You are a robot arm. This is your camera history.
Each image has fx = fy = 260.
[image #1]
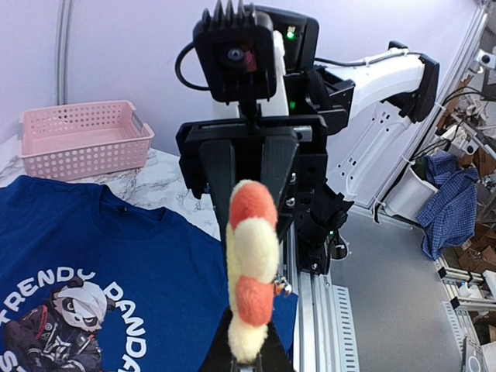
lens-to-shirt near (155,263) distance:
39 cm
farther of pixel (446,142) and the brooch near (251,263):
pixel (446,142)
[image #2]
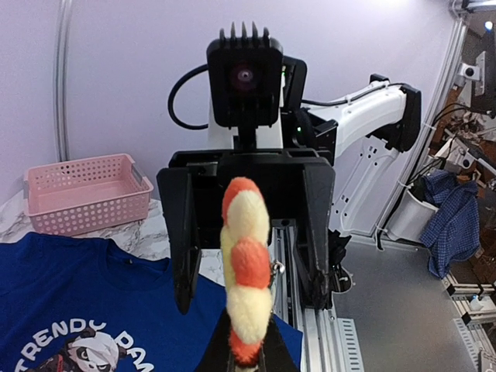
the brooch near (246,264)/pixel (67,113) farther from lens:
pixel (67,113)
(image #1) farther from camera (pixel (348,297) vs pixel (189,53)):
pixel (189,53)
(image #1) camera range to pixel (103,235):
40 cm
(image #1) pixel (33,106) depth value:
55 cm
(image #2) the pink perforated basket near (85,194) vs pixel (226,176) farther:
the pink perforated basket near (85,194)
